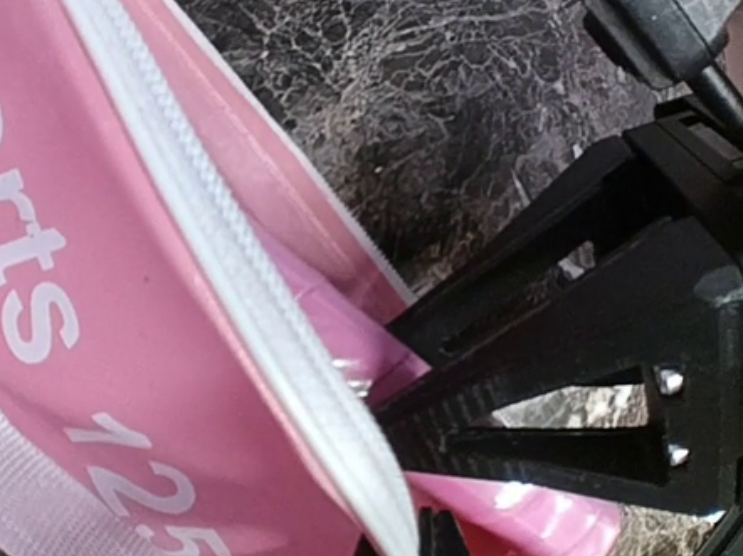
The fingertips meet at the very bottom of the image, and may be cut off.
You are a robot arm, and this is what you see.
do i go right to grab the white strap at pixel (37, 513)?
Nope
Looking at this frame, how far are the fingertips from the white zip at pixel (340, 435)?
About 1.5 inches
